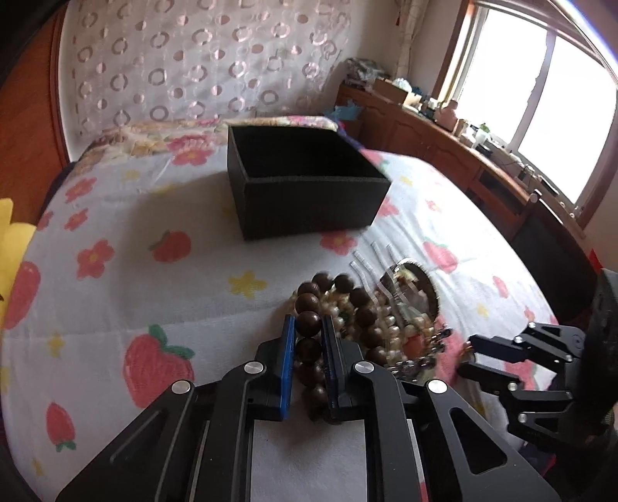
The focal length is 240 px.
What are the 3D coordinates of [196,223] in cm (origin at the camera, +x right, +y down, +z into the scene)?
(-9.9, -3.5, 19.0)

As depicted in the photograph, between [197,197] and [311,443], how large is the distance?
226 mm

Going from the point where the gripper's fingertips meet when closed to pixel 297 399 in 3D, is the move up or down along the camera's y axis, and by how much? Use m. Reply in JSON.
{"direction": "down", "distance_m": 0.043}

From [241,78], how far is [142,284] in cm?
200.5

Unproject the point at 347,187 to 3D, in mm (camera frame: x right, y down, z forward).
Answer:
(30, -59, 179)

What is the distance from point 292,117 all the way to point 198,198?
127.4cm

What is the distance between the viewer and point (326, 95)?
5.870 ft

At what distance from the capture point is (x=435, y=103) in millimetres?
1349

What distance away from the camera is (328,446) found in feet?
0.339

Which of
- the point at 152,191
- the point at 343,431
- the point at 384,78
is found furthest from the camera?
the point at 384,78

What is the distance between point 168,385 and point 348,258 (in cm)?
16.5

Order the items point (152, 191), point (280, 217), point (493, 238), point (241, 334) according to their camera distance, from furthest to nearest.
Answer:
point (493, 238)
point (152, 191)
point (280, 217)
point (241, 334)

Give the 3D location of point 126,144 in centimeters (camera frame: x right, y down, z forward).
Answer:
(-80.1, -52.2, 71.8)

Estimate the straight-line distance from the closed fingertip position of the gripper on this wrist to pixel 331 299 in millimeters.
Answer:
23

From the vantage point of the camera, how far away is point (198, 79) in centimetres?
127.1

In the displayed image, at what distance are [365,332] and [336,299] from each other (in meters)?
0.027

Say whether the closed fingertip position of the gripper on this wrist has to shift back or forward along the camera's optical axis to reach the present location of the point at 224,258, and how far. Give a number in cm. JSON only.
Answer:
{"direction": "forward", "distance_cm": 4.2}

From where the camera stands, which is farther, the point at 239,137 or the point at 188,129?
the point at 188,129

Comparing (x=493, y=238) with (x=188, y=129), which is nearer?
(x=493, y=238)

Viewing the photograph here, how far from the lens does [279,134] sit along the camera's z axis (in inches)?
9.35

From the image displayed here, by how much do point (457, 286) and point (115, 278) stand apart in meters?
0.307

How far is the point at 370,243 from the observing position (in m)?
0.219

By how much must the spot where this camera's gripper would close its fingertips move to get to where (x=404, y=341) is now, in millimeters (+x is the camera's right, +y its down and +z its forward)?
(62, 16, 8)

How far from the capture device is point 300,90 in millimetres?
1669

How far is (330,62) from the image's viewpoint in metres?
1.524

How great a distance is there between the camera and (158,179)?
0.726 feet

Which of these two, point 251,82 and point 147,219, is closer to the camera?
point 147,219
